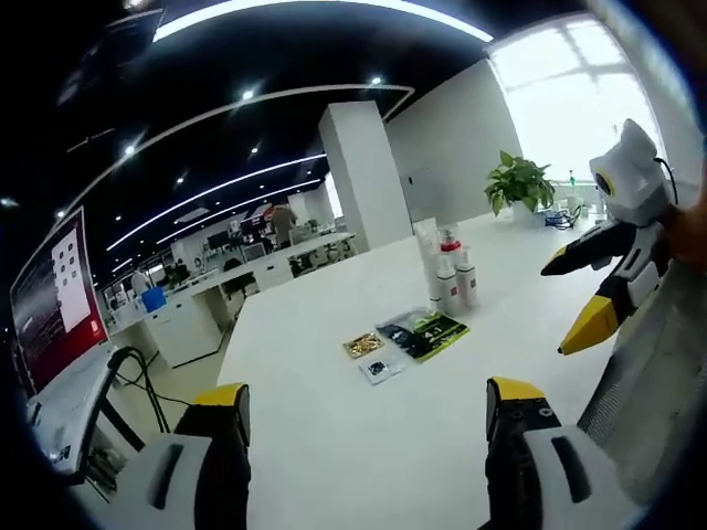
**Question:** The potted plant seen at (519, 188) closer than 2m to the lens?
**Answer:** Yes.

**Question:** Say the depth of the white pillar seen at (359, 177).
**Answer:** About 2.74m.

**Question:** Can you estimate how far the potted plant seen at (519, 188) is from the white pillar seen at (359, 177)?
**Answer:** About 2.22m.

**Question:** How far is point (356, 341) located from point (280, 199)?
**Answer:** About 5.78m.

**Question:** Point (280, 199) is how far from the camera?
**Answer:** About 5.37m.

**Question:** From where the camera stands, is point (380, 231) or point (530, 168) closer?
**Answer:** Point (530, 168).

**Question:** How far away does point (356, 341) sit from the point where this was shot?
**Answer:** About 0.43m.

